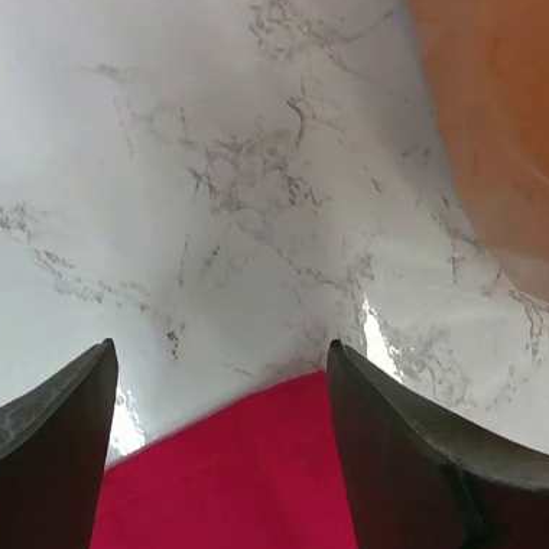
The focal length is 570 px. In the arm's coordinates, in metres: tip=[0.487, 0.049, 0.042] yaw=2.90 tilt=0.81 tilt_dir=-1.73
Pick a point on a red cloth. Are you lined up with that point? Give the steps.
Red cloth: pixel (223, 520)
Going straight down, the gripper lands at: (230, 330)
Offset right in the picture ≈ -0.002 m
Offset up in the picture ≈ -0.062 m
Picture right, in the arm's axes = (cos(yaw), sin(yaw)) = (cos(2.90), sin(2.90)) = (-0.971, 0.239)
Picture up, in the arm's axes = (-sin(yaw), cos(yaw)) = (-0.239, -0.971)
Move = offset right * picture right + offset up * picture up = -0.002 * (-0.971, 0.239) + (-0.062) * (-0.239, -0.971) = (0.017, 0.060) m
Target = tip + move = (0.487, 0.049) + (0.017, 0.060) = (0.504, 0.109) m
Distance to move = sqrt(0.017^2 + 0.060^2) = 0.062 m
Lined up (within 0.02 m)? 0.062 >= 0.02, so no
